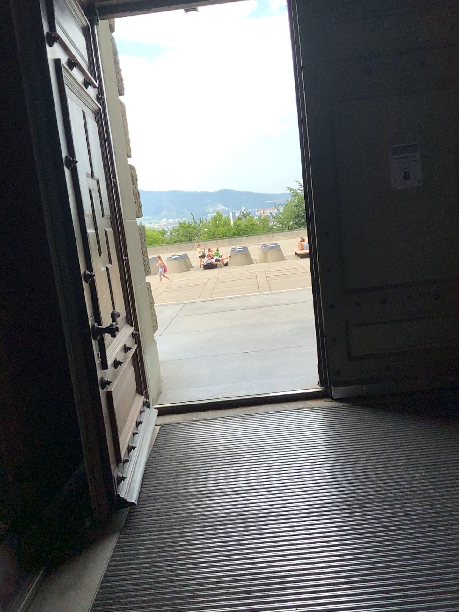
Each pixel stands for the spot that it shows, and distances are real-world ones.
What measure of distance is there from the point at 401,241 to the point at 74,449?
2.61 meters

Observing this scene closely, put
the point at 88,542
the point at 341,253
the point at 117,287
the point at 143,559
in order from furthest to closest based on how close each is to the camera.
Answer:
the point at 341,253
the point at 117,287
the point at 88,542
the point at 143,559

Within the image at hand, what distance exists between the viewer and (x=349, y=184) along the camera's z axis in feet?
11.7

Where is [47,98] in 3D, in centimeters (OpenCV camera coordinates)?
(-78, -88, 219)

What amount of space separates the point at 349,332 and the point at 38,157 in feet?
8.02

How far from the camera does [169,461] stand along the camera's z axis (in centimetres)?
310

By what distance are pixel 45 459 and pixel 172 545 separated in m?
1.01

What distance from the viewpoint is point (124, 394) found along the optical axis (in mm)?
3123

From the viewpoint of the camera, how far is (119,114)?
398 cm

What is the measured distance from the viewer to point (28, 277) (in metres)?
2.89

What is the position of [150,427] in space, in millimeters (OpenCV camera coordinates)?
(-561, 869, 3588)

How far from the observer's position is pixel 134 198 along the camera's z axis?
4102mm

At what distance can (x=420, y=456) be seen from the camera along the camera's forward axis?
281 centimetres

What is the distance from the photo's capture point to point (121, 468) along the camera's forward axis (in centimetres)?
269

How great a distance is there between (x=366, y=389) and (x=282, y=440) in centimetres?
90

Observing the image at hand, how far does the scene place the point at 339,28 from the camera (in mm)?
3395

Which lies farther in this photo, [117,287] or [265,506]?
[117,287]

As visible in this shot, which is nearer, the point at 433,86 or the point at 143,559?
the point at 143,559

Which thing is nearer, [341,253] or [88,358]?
[88,358]

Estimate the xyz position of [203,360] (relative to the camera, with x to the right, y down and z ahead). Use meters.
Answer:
(-0.26, 0.55, 4.96)

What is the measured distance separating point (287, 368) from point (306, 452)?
4.93ft

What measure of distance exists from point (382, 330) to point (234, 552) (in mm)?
2086

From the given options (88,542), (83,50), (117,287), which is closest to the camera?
(88,542)
